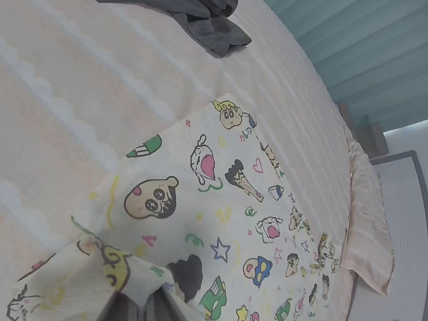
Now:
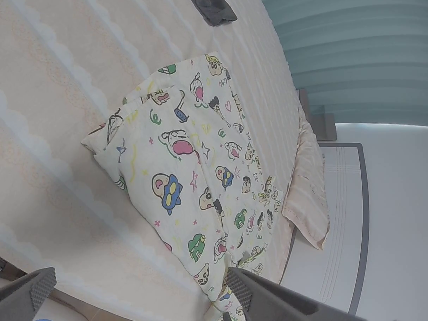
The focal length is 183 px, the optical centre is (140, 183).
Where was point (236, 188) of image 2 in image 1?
[277, 275]
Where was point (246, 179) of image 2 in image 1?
[291, 257]
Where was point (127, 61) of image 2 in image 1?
[77, 152]
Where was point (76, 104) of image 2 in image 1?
[5, 237]
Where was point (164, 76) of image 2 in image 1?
[139, 162]
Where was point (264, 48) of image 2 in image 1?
[292, 68]
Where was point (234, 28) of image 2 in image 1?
[251, 52]
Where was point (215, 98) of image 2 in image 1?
[236, 163]
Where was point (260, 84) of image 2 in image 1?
[298, 116]
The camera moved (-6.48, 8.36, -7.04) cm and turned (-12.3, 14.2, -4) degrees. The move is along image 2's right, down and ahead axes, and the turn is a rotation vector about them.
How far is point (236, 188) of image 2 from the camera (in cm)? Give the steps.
Same point in image 1: (277, 275)
Lens distortion: too large to triangulate
Depth by eye ≈ 34.4 cm
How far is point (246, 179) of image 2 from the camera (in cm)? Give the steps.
Same point in image 1: (291, 257)
Lens distortion: too large to triangulate
Depth by eye ≈ 36.7 cm
